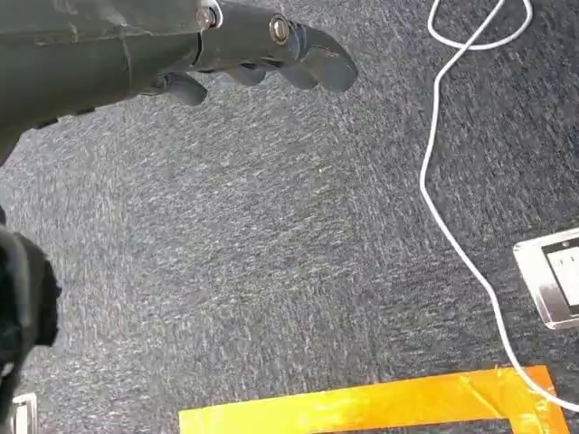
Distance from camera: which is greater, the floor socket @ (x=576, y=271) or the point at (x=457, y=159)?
point at (x=457, y=159)
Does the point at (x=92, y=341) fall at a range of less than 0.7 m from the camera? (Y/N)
N
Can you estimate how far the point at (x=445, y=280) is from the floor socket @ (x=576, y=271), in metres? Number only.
0.161
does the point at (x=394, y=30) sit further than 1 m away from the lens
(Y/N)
N
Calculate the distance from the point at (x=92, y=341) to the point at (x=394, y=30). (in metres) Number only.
0.961
